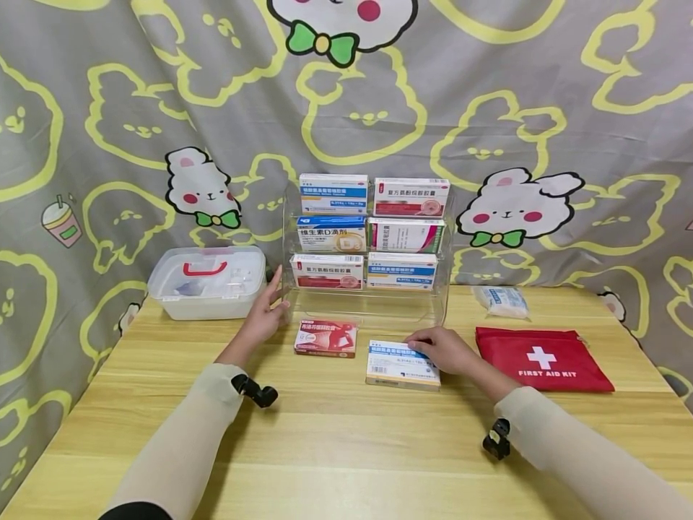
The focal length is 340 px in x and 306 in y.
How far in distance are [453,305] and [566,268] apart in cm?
24.8

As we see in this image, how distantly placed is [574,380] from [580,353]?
0.065m

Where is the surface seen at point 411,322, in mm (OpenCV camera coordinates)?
(131, 141, 685)

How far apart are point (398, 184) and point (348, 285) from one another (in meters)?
0.227

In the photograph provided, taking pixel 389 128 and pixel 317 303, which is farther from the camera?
pixel 317 303

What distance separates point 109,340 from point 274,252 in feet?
1.190

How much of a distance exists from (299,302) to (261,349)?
0.467ft

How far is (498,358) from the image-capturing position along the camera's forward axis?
0.599 m

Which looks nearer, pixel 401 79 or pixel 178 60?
pixel 178 60

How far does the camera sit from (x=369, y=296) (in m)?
0.749

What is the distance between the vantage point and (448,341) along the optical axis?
544 mm

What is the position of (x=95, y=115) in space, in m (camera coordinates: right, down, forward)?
(-0.404, -0.257, 0.528)

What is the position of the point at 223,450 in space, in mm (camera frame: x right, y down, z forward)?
(-186, 319, 500)

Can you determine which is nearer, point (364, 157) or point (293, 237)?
point (364, 157)

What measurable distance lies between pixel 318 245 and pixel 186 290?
1.012 feet

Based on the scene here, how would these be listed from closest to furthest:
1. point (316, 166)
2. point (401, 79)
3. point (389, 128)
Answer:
point (401, 79), point (389, 128), point (316, 166)

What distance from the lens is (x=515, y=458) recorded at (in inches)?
19.83

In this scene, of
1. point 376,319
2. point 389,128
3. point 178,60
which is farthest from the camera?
point 376,319

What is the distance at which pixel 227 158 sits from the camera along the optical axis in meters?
0.564

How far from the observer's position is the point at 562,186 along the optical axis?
598 mm

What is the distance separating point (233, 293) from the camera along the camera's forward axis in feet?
2.093

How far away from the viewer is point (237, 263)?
0.704 metres

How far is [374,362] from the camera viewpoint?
589mm
